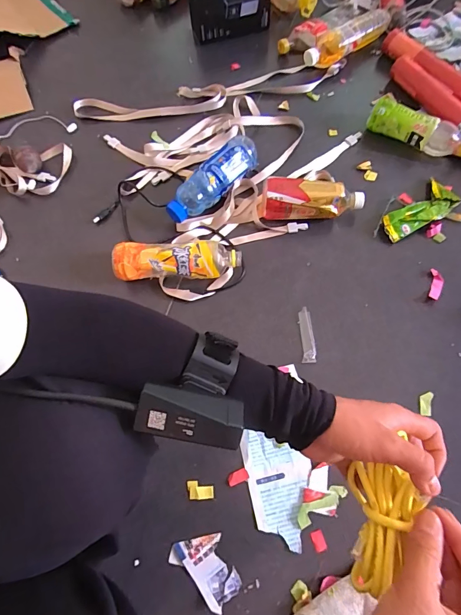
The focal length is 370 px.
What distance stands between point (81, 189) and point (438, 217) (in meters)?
0.665

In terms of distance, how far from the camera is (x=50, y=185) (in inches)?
28.71

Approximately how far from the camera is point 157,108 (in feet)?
2.595

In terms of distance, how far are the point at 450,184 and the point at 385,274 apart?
249mm

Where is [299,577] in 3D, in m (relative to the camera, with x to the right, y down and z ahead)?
(0.093, 0.359, 0.493)

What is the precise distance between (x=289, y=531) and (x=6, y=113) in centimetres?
100.6

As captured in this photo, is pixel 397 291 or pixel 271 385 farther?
pixel 397 291

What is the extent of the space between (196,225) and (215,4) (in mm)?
528

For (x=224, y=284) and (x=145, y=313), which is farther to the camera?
(x=224, y=284)

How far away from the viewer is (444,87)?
2.437 feet

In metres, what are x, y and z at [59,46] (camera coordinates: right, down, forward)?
(-0.419, -0.641, 0.903)

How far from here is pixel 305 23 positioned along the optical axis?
2.791 feet

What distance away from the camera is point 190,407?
23.5 centimetres

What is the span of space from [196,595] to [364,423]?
395 millimetres

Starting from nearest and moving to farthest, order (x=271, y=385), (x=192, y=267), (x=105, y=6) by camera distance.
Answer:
(x=271, y=385), (x=192, y=267), (x=105, y=6)

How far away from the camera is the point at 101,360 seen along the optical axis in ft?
0.877

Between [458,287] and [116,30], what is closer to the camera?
[458,287]

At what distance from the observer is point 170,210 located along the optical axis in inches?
26.03

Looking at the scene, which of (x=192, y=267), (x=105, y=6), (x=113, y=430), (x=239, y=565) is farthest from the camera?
(x=105, y=6)

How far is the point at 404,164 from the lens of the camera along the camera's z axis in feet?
2.357

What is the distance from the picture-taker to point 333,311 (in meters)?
0.616

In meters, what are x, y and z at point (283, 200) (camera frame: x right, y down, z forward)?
(0.094, -0.187, 0.638)

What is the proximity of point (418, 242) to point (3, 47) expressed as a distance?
102.1cm
